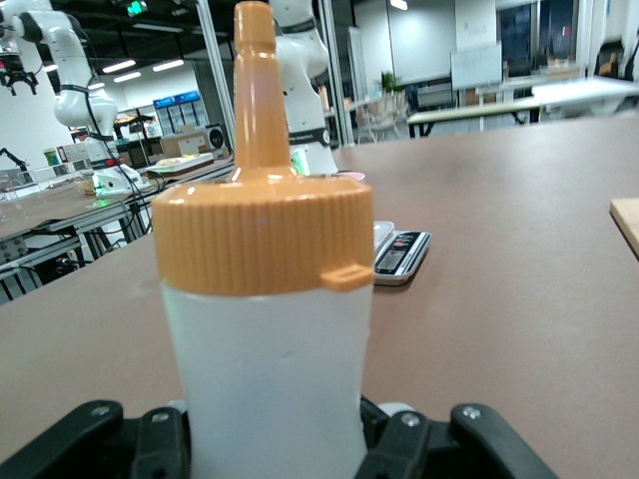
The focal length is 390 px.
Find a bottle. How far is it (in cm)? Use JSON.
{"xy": [265, 251], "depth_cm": 7.4}
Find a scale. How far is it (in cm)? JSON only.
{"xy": [400, 249], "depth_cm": 52.2}
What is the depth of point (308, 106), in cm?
107.0
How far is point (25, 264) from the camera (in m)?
1.246
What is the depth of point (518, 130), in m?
1.416
